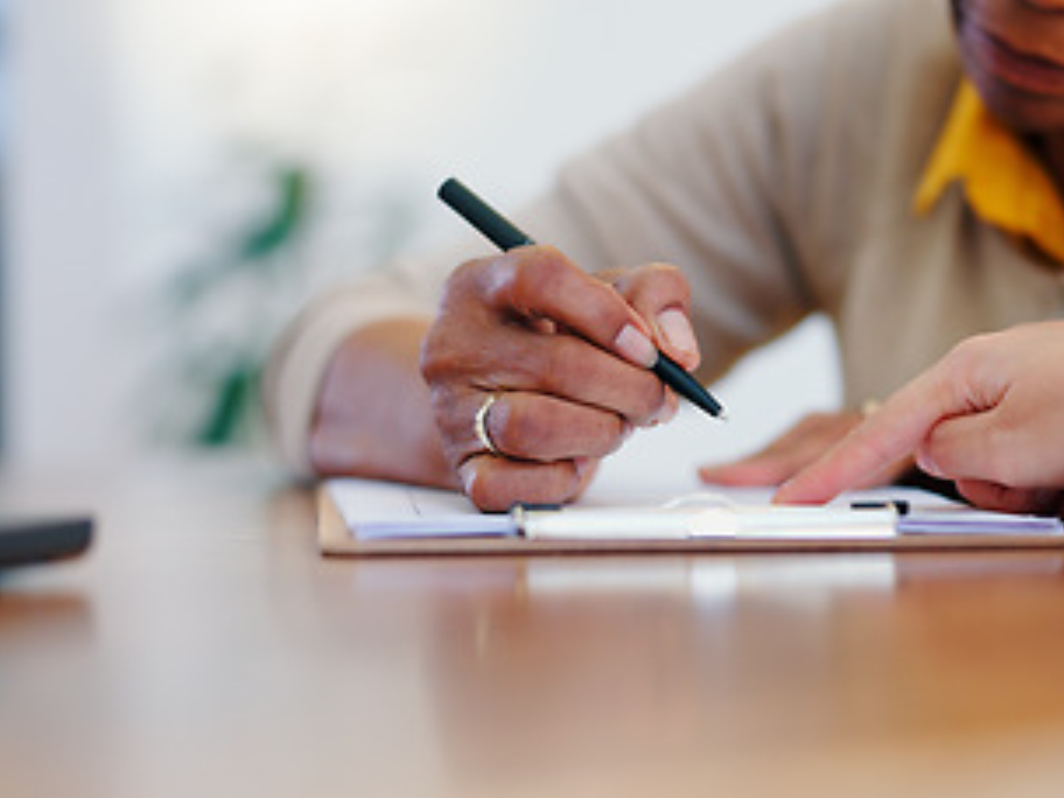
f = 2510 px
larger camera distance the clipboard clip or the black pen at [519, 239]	black pen
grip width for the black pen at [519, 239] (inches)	0.4
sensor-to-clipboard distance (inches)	27.9
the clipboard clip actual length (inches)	4.5
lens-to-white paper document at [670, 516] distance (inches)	29.2
